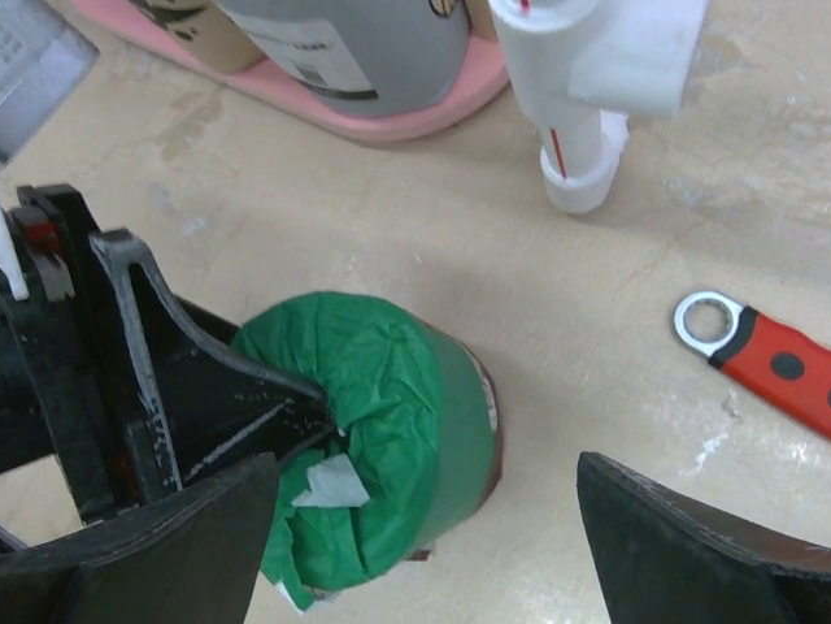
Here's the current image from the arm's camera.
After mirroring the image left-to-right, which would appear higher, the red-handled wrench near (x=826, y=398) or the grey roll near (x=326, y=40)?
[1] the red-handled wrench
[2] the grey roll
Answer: [2]
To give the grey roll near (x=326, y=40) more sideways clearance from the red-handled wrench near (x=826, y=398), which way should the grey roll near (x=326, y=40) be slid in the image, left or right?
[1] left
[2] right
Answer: [1]
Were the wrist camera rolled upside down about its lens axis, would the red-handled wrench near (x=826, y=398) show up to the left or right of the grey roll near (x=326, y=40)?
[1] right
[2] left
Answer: [2]
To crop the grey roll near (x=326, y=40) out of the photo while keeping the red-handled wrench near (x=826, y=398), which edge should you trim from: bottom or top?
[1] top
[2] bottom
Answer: [1]
